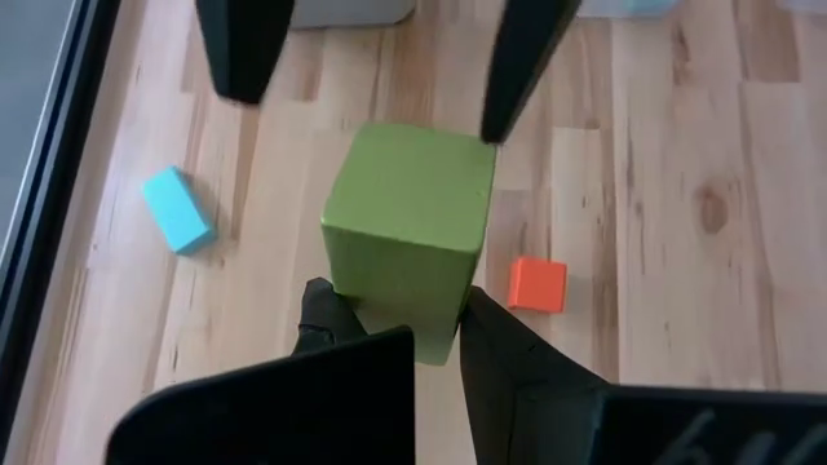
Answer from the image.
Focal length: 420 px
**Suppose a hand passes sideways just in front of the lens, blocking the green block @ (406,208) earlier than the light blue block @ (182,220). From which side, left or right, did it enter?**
right

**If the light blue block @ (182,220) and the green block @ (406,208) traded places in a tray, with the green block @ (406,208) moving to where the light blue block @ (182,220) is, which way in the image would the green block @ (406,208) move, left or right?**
left

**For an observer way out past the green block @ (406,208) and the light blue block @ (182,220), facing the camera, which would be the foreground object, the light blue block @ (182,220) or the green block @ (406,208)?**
the light blue block

